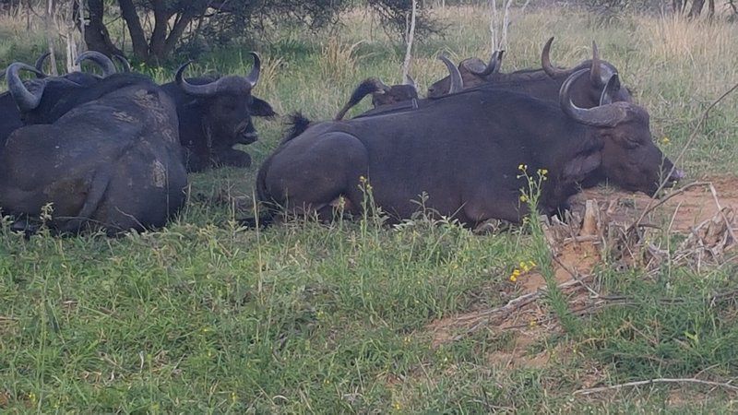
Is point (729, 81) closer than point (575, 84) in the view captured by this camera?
No

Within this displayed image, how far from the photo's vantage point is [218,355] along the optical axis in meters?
8.57

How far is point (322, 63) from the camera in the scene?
25.7m

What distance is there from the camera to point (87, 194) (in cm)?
1230

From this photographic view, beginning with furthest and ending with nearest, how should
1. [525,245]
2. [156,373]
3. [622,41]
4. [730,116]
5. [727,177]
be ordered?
1. [622,41]
2. [730,116]
3. [727,177]
4. [525,245]
5. [156,373]

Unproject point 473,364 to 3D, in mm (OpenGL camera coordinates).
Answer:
(431, -647, -8375)

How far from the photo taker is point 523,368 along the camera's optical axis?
820 cm

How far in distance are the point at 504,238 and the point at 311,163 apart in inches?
70.4

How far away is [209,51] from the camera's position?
103 feet

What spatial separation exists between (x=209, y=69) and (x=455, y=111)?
1428 cm

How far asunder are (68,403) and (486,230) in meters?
5.60

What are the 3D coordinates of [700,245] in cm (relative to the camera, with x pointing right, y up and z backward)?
(157, -18, -964)

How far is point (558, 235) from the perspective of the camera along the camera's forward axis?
9914mm

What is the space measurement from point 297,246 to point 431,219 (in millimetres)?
1183

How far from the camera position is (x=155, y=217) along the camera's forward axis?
12.7 meters

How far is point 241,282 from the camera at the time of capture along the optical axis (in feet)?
32.7

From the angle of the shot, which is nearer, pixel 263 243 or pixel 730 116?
pixel 263 243

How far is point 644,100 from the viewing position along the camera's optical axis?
21203 millimetres

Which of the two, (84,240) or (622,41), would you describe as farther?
(622,41)

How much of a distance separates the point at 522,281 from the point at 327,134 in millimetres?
4089

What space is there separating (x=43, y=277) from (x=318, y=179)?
3022 millimetres

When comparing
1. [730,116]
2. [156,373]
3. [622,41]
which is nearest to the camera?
[156,373]

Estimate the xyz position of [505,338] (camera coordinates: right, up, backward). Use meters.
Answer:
(0.59, -0.57, -8.77)
